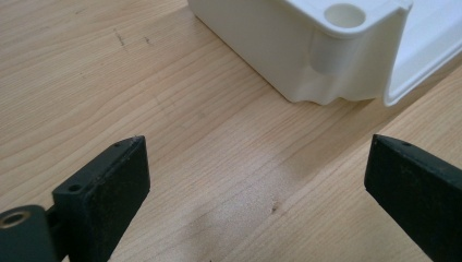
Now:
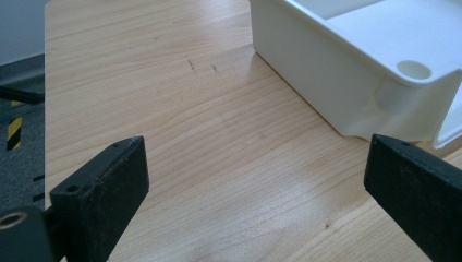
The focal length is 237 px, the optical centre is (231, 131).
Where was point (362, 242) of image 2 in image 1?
[311, 222]
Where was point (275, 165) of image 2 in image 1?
[216, 147]
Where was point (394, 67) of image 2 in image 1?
[322, 15]
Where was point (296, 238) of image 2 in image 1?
[241, 228]
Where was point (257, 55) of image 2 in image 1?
[196, 18]
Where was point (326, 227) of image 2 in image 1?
[273, 211]
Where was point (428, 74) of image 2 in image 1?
[362, 19]
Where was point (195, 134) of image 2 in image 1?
[127, 124]
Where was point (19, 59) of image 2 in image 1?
out of view
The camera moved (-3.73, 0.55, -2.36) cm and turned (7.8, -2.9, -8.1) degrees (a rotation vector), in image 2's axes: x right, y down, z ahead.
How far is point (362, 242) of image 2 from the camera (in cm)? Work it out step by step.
Match in image 1: (311, 222)
Lens distortion: small
With the camera's turn undone = (311, 222) rotated by (-7.8, 2.9, 8.1) degrees = (313, 276)
Disparity in x = 313 − 362 = -49 px
Pixels from centre = 313 − 231 = 82 px
Depth = (focal length × move right − pixels from centre × move ahead) ÷ disparity = (237 × (-3.73) − 82 × (-2.36)) ÷ (-49) = (-884.01 − (-193.52)) ÷ (-49) = -690.49 ÷ (-49) = 14.1 cm
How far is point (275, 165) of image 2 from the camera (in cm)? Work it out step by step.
Match in image 1: (216, 147)
Lens distortion: small
With the camera's turn undone = (216, 147) rotated by (-7.8, 2.9, 8.1) degrees = (223, 178)
Disparity in x = 223 − 275 = -52 px
Pixels from centre = 223 − 231 = -8 px
Depth = (focal length × move right − pixels from centre × move ahead) ÷ disparity = (237 × (-3.73) − (-8) × (-2.36)) ÷ (-52) = (-884.01 − 18.88) ÷ (-52) = -902.89 ÷ (-52) = 17.4 cm
